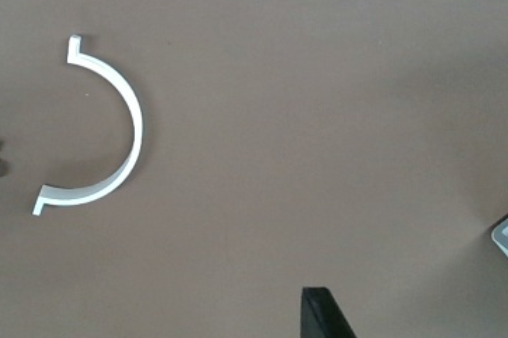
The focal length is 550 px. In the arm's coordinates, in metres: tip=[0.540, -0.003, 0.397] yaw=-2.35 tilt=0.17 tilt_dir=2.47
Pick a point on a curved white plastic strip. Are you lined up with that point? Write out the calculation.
Curved white plastic strip: at (51, 195)
Where the gripper would land: (160, 58)
Gap right in the picture ≈ -0.120 m
Gap up in the picture ≈ -0.143 m
Picture right, in the arm's axes = (cos(yaw), sin(yaw)) = (cos(-2.35), sin(-2.35)) = (-0.703, -0.711)
Picture up, in the arm's axes = (-sin(yaw), cos(yaw)) = (0.711, -0.703)
Move = gap right · picture right + gap up · picture up = -0.120 · (-0.703, -0.711) + (-0.143) · (0.711, -0.703) = (-0.017, 0.186) m
Target = tip + move = (0.540, -0.003) + (-0.017, 0.186) = (0.523, 0.183) m
Length of the move = √((-0.017)² + 0.186²) = 0.187 m
Lined up (within 0.02 m)? 0.187 ≥ 0.02, so no
